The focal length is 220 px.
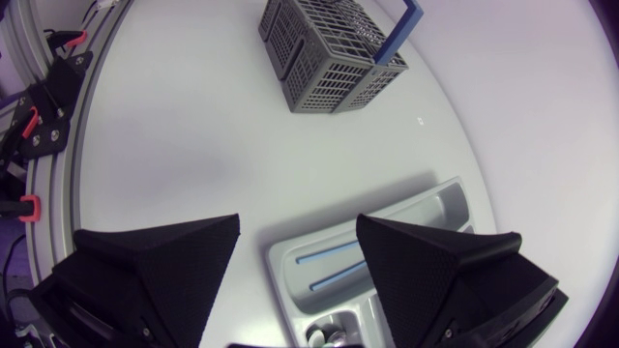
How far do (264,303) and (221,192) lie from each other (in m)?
0.130

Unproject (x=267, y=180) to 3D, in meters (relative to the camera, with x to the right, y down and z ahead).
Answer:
(-0.039, 0.020, 0.256)

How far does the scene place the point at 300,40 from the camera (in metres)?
0.239

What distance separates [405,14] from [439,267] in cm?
23.6

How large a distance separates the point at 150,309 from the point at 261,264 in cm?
19.3

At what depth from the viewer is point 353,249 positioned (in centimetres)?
26.0

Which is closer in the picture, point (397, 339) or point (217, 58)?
point (397, 339)

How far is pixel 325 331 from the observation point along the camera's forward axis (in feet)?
0.651

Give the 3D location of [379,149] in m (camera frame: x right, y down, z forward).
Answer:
(0.131, -0.023, 0.349)

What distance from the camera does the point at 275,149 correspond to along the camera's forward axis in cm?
27.5

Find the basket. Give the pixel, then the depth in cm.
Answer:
[333, 48], 21.4 cm

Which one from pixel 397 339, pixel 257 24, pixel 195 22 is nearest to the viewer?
pixel 397 339

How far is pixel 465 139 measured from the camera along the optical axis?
1.749 feet

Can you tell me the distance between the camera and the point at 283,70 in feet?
0.969

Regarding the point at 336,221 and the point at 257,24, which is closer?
the point at 336,221

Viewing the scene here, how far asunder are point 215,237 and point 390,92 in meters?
0.463

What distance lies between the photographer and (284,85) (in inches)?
11.91

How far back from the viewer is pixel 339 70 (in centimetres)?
23.5
